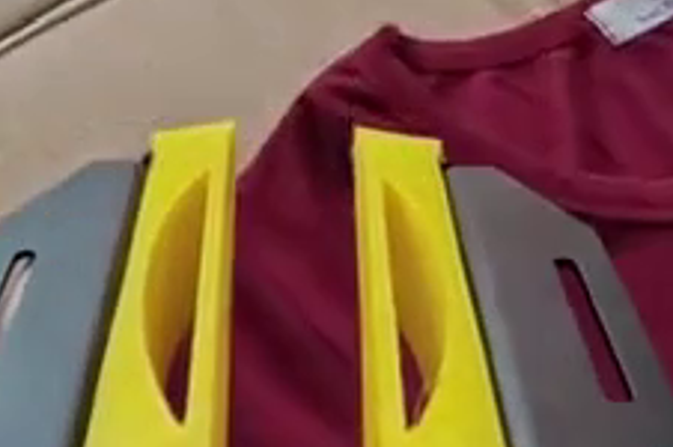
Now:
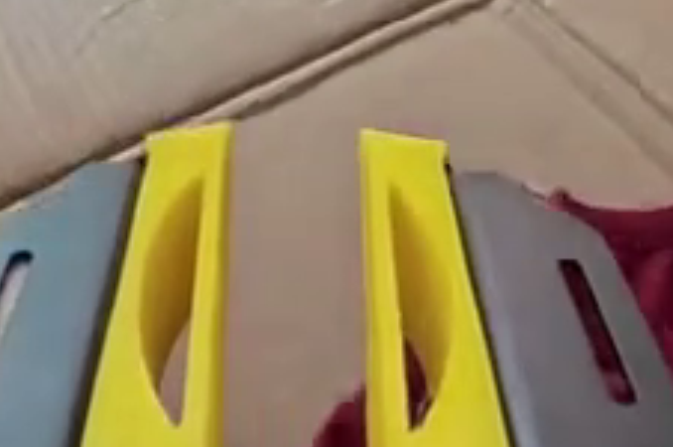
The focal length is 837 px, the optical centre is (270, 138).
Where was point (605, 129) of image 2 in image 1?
out of view
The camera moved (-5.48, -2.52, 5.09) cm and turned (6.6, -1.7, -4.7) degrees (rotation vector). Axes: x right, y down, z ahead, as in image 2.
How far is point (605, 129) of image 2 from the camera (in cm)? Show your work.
In image 1: out of view, so can't triangulate
Estimated depth ~ 39.5 cm
